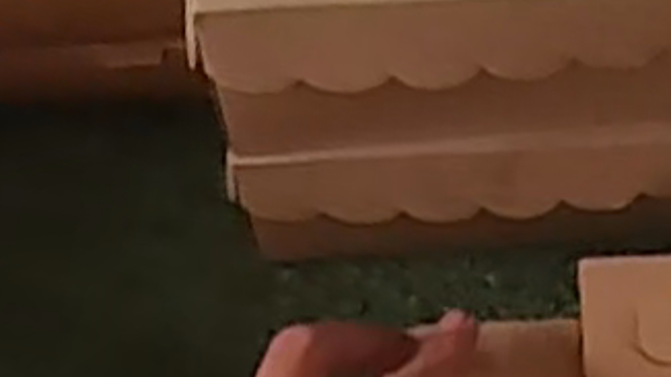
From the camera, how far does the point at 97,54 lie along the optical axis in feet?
1.72

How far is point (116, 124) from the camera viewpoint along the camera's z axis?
0.58 metres

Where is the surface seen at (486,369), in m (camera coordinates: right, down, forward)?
(0.052, 0.062, 0.502)

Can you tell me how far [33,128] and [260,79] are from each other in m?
0.18

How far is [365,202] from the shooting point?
0.49m

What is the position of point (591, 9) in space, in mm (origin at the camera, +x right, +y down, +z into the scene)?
(74, -51, 412)

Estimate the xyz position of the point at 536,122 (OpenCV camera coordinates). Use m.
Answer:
(0.065, -0.021, 0.464)

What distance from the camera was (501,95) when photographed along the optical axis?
0.46m

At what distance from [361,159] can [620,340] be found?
109mm

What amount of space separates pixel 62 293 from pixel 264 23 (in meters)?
0.20

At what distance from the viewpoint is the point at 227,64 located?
42.1 cm

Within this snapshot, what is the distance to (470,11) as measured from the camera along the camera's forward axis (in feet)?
1.33

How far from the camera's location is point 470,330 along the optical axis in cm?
48.7

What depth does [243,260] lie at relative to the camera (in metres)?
0.56

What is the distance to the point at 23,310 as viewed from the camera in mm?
561

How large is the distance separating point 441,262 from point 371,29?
156 mm
